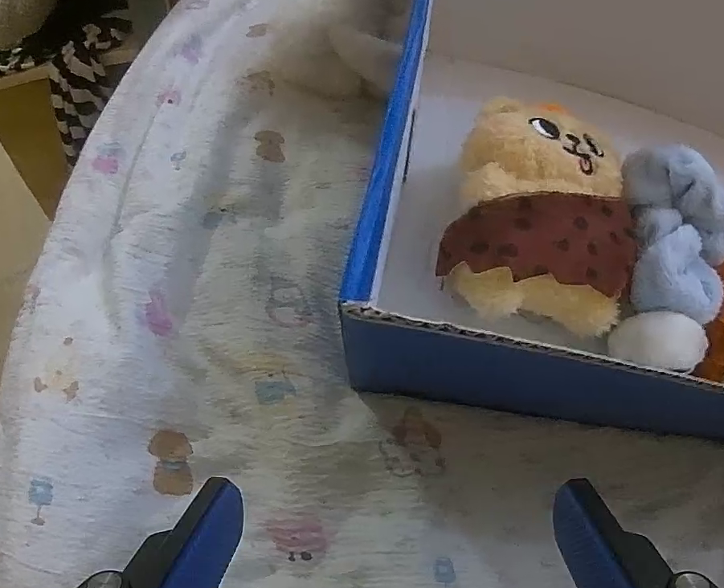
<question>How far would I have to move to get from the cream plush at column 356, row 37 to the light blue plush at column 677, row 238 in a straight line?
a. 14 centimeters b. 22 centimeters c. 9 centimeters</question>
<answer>b. 22 centimeters</answer>
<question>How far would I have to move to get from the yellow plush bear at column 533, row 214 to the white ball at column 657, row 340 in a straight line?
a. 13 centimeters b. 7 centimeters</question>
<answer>b. 7 centimeters</answer>
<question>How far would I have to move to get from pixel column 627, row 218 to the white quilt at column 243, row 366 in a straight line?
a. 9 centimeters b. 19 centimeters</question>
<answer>b. 19 centimeters</answer>
